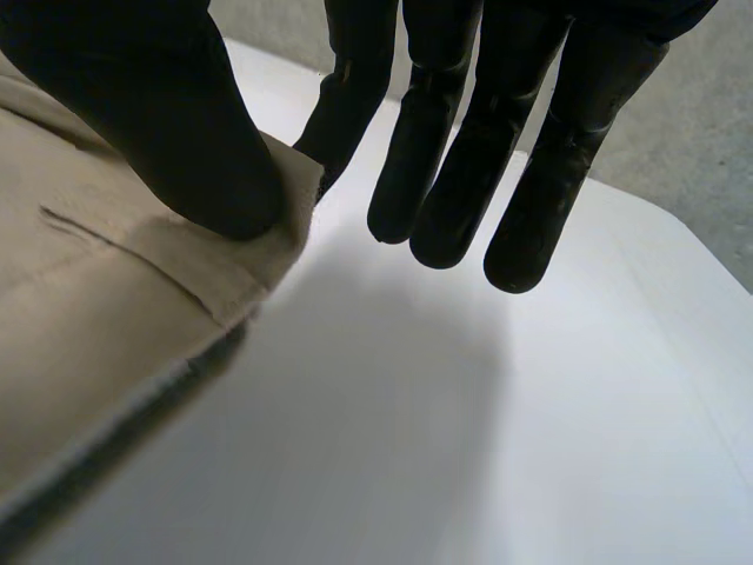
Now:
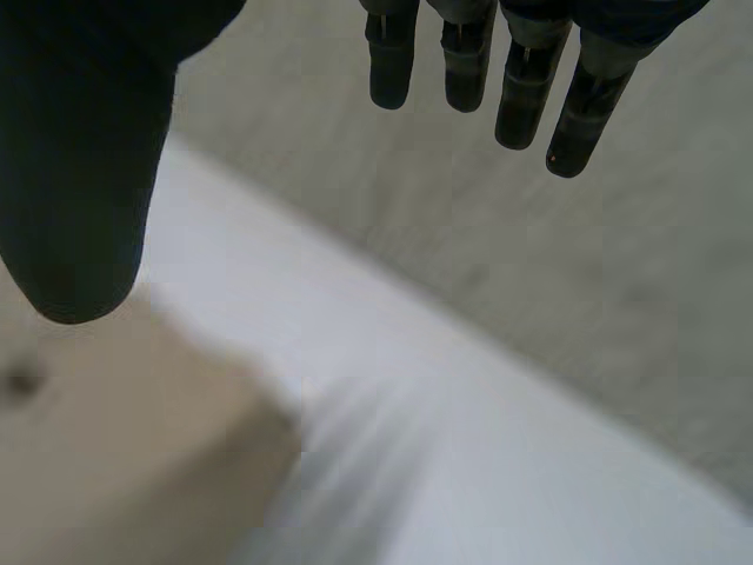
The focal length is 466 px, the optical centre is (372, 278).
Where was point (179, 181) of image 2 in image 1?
out of view
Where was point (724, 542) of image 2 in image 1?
[629, 233]
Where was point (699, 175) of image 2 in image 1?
out of view
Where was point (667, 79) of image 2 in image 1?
out of view
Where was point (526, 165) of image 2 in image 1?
out of view
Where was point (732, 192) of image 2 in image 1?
out of view
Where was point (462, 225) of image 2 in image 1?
out of view
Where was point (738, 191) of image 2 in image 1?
out of view
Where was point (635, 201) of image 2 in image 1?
out of view
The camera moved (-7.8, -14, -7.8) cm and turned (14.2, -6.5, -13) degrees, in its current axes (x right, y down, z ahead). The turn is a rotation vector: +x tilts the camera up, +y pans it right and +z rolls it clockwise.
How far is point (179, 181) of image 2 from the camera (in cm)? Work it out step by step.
Match in image 1: out of view, so can't triangulate
Estimated depth ≈ 62.1 cm
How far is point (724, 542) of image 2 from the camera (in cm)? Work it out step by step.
Match in image 1: (629, 233)
Lens distortion: small
Corrected for the turn = (629, 233) rotated by (-14.2, 6.5, 13) degrees = (700, 421)
Shift in y = 421 − 542 = -121 px
Pixels from centre = 421 − 278 = 143 px
Depth = (focal length × move down − pixels from centre × move ahead) ÷ shift = (466 × (-14) − 143 × (-7.8)) ÷ (-121) = (-6524 − (-1115.4)) ÷ (-121) = -5408.6 ÷ (-121) = 44.7 cm
